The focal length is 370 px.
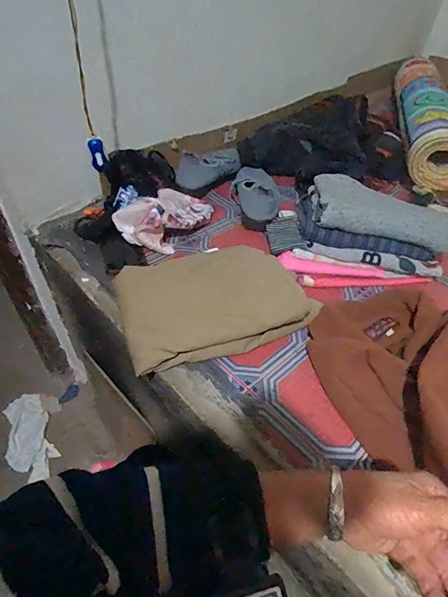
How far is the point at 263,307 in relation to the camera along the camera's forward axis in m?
0.594

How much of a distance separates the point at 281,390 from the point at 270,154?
711 millimetres

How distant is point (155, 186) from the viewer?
2.791 feet

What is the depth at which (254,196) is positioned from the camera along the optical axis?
79.6 cm

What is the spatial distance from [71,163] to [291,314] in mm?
647

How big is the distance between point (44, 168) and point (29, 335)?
486mm

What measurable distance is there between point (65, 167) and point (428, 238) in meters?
0.807

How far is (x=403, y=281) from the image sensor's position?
2.449 feet

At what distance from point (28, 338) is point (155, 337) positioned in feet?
2.278

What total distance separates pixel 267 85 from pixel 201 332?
1.269 meters

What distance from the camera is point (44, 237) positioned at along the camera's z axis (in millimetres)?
789

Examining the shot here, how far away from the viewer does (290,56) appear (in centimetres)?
148.9

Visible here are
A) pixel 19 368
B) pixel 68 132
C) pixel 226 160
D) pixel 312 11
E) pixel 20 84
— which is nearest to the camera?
pixel 20 84

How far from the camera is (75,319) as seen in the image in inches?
39.45

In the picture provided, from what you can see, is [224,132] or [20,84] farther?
[224,132]

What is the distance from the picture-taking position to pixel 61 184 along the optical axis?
92.3cm

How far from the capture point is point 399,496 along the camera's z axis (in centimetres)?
28.0

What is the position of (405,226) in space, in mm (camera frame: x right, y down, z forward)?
(342, -135, 699)

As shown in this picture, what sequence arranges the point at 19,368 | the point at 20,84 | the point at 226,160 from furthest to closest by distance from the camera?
the point at 19,368 → the point at 226,160 → the point at 20,84

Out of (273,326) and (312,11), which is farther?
(312,11)

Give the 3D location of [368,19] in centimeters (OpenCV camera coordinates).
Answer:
(60.6, -117.2, 156.1)

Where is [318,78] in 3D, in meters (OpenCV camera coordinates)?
(0.420, -0.972, 1.642)

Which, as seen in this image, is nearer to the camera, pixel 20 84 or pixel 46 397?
pixel 20 84
